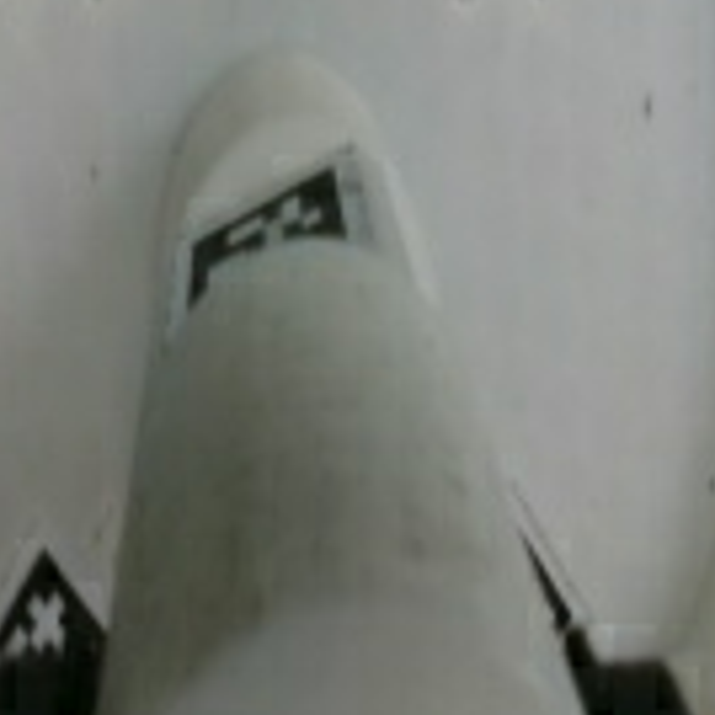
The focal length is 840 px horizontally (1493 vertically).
<question>Range to point x=173, y=88?</question>
<answer>About 14.2cm</answer>
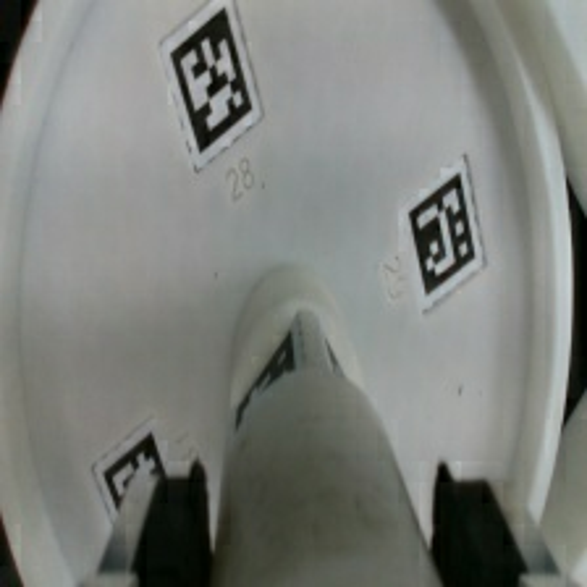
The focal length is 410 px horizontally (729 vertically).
<question>Range to point x=158, y=509?</question>
<answer>About 7.8cm</answer>
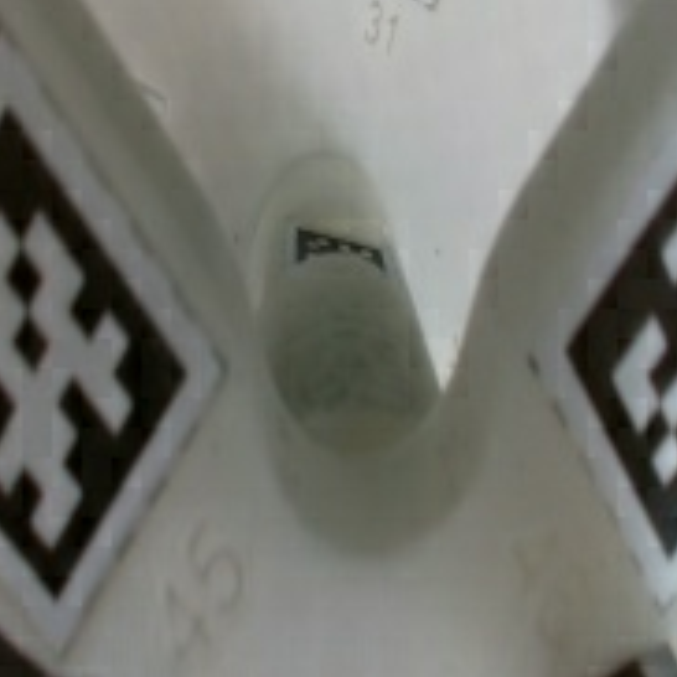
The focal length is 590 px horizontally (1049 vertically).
<question>Range to point x=437, y=135?</question>
<answer>About 17.0cm</answer>
